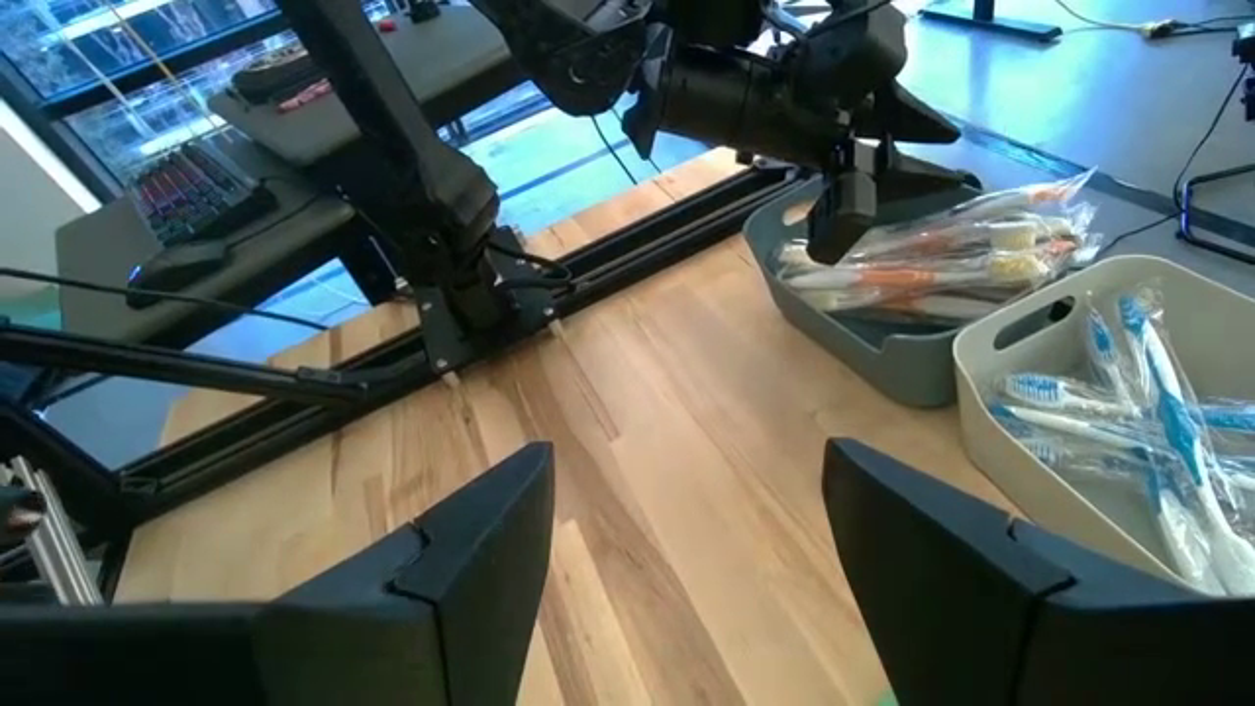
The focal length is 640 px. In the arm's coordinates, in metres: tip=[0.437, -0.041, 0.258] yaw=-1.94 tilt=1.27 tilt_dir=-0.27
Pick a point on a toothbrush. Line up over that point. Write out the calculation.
Toothbrush: at (1183, 432)
Where the gripper would land: below the picture
Gap right in the picture ≈ 0.191 m
Gap up in the picture ≈ 0.134 m
Picture right, in the arm's axes = (cos(yaw), sin(yaw)) = (cos(-1.94), sin(-1.94)) = (-0.361, -0.933)
Picture up, in the arm's axes = (-sin(yaw), cos(yaw)) = (0.933, -0.361)
Move = gap right × picture right + gap up × picture up = 0.191 × (-0.361, -0.933) + 0.134 × (0.933, -0.361) = (0.056, -0.227) m
Target = tip + move = (0.437, -0.041) + (0.056, -0.227) = (0.493, -0.268) m
Distance to move = √(0.056² + (-0.227)²) = 0.234 m
Lined up already (within 0.02 m)? 0.234 ≥ 0.02, so no
